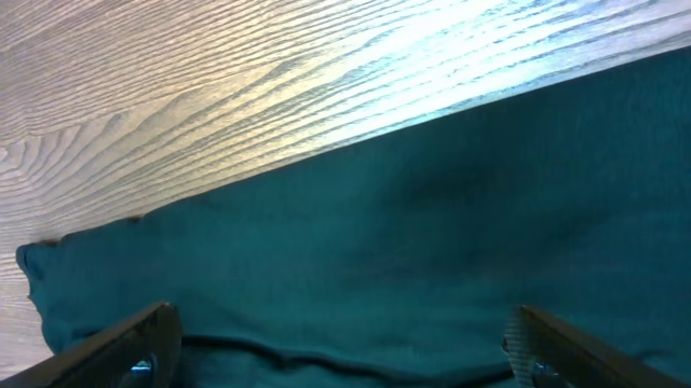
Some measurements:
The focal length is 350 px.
> I want to know how far the dark fabric at x=432, y=247 is from the camera. Measure in inches. A rough figure will do. Say it as you would aloud.
Ten inches.
> Looking at this photo, is the point at x=529, y=335 or the point at x=355, y=348 farther from where the picture was taken?
The point at x=355, y=348.
> Of the two, the point at x=164, y=364 and the point at x=233, y=262, which one is farther back?
The point at x=233, y=262.
> The point at x=316, y=87 or the point at x=214, y=174, which one's closer?
The point at x=316, y=87.
